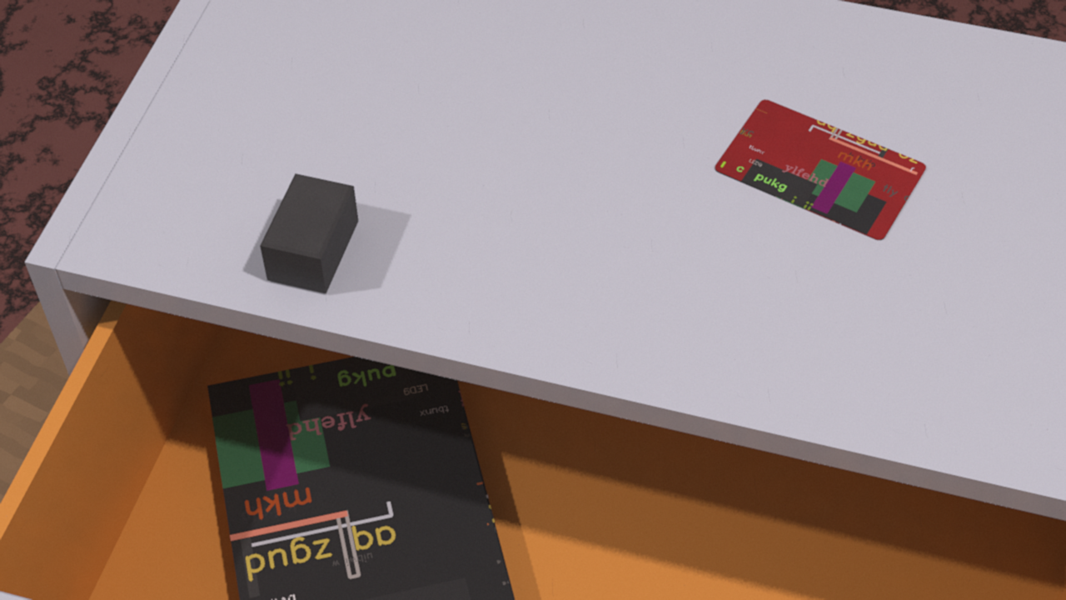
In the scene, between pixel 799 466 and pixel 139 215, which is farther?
pixel 799 466

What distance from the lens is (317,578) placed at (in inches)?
31.67

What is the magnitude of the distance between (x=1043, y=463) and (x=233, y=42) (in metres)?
0.44

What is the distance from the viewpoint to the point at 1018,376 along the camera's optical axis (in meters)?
0.71

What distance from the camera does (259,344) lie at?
2.990 feet

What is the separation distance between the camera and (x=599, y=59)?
0.82 metres

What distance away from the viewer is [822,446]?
2.250 feet

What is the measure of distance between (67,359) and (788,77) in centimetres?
37.8

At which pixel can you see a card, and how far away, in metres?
(821, 169), 0.776 metres

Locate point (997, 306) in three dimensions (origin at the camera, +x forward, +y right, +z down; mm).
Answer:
(728, 204, 3)

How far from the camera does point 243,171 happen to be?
0.78 metres

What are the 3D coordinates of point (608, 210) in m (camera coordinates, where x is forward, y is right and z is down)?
(0.762, 0.035, -0.041)

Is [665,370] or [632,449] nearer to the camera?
[665,370]

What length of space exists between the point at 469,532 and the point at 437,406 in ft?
0.25

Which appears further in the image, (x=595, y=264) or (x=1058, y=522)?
(x=1058, y=522)

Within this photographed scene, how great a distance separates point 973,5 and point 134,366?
2.05m

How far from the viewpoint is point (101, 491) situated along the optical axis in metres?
0.80

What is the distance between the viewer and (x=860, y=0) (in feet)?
8.54
